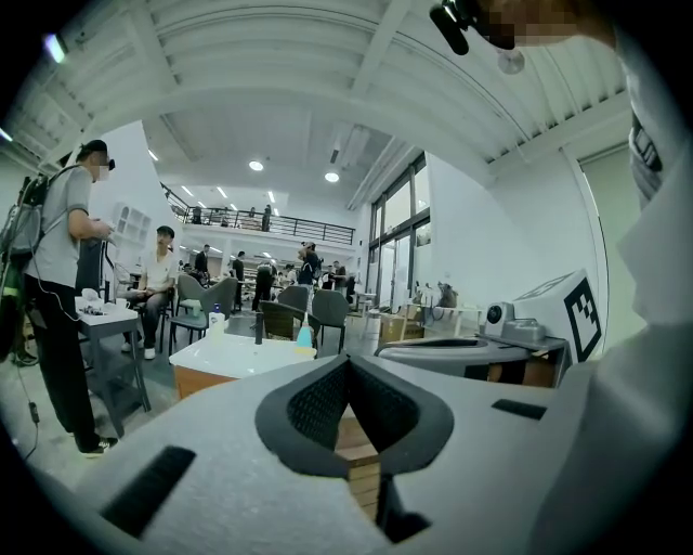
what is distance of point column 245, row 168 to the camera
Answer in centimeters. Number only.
499.2
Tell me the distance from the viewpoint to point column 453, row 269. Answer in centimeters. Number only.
228.9
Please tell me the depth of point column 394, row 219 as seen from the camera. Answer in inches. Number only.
186.0
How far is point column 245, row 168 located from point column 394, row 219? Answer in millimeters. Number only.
5812
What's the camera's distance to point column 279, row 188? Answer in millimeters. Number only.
5849
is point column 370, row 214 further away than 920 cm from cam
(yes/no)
no
